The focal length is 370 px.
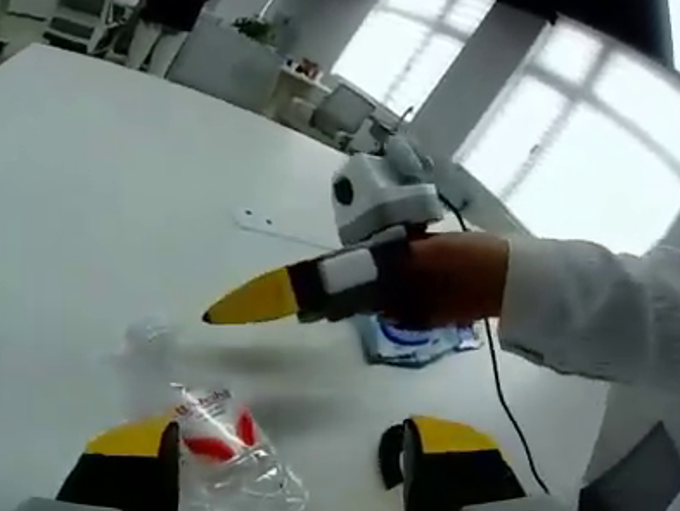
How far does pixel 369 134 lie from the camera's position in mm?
3313

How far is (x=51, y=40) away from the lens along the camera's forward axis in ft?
5.240

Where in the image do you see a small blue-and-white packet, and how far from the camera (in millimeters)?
(419, 342), 498 millimeters

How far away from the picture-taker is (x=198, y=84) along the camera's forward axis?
1.353 metres

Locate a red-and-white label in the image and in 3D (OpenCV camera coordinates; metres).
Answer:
(217, 446), at (-0.064, 0.104, 0.172)

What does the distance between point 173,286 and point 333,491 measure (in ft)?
0.754

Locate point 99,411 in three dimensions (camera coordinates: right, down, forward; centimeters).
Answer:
(-15.3, 10.2, 18.3)

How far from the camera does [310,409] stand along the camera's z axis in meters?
0.304

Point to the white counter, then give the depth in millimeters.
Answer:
[6,250], 208 millimeters

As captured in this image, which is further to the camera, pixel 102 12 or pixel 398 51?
pixel 398 51

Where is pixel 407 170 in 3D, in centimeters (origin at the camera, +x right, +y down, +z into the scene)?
(4.9, -6.1, 25.5)

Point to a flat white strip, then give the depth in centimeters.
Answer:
[277, 222], 53.9 centimeters

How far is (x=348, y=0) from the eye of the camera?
14.013 feet

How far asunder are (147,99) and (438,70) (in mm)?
3278

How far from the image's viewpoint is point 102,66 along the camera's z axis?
2.104ft

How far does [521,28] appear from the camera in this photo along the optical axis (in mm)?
2521

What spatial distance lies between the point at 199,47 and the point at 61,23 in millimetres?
1446

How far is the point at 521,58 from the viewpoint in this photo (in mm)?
2529

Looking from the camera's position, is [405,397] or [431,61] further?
[431,61]

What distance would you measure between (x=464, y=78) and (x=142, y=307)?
340.0 cm

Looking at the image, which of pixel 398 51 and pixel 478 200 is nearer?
pixel 478 200
